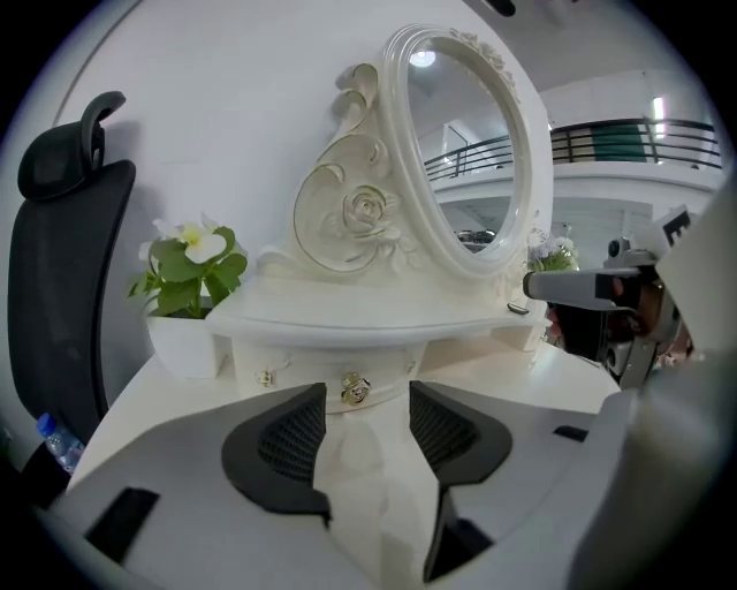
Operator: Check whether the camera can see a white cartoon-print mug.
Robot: No.
